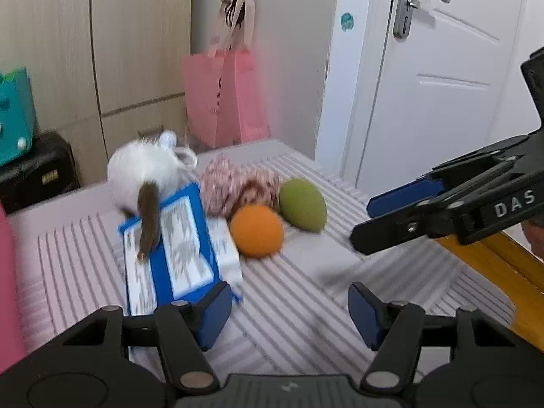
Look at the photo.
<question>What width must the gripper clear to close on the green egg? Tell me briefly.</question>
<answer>My estimate is 45 millimetres.</answer>
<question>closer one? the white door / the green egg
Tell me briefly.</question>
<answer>It looks like the green egg is nearer.</answer>
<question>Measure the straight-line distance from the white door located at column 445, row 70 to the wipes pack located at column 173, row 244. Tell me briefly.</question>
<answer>I get 847 millimetres.</answer>
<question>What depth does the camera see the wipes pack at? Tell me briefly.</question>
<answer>Around 217 millimetres.</answer>
